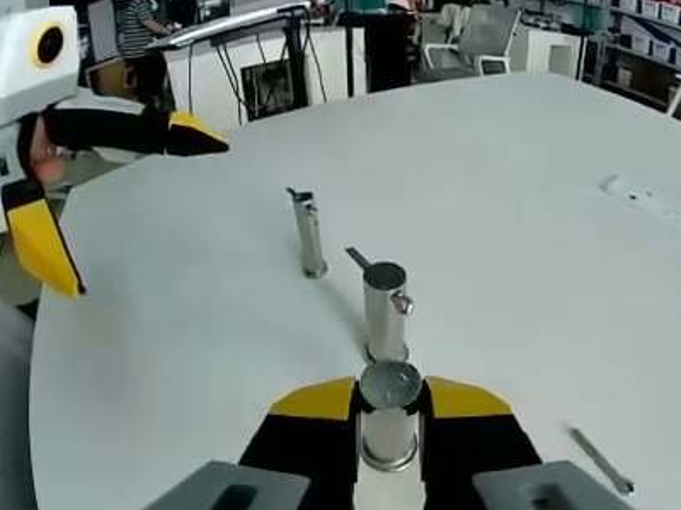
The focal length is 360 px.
Estimate the camera's range to point (310, 408). Answer: Approximately 9.5 cm.
For this image, determine the depth of point (414, 119). Answer: Approximately 49.4 cm.
Give the depth of point (431, 155) relative to the camera. Answer: Approximately 39.8 cm.
Tell me the distance between the camera and point (176, 143). Answer: Approximately 21.9 cm.
What distance is point (332, 67) from the camera at? Answer: Approximately 187.2 cm.
Of point (92, 199) and point (377, 126), which sits deeper in the scene? Answer: Point (377, 126).
